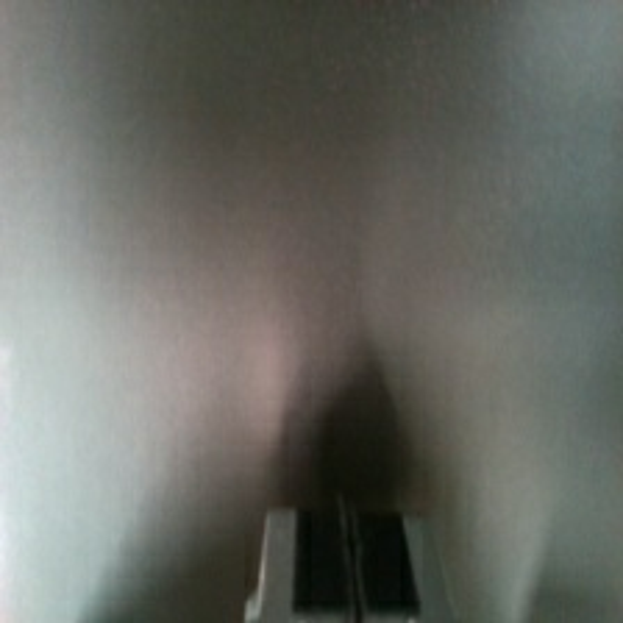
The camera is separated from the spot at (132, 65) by 6.6 cm.
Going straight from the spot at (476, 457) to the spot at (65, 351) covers 7.6 cm.
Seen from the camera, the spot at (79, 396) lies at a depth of 8.0 cm.
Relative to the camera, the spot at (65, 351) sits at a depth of 7.8 cm.
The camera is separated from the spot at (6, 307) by 7.5 cm.
